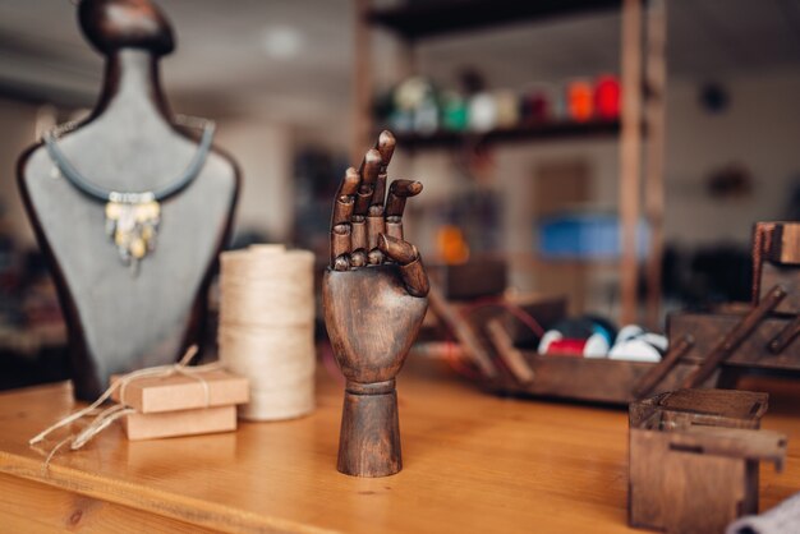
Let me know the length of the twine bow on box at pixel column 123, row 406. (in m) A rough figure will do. 0.16 m
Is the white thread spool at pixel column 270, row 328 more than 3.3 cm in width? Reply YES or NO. YES
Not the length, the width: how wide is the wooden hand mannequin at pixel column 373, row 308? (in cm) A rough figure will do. 7 cm
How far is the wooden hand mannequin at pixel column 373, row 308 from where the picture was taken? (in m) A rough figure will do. 0.83 m
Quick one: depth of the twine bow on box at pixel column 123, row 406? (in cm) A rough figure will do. 93 cm
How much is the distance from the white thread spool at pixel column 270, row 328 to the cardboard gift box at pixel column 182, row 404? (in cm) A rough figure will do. 10 cm
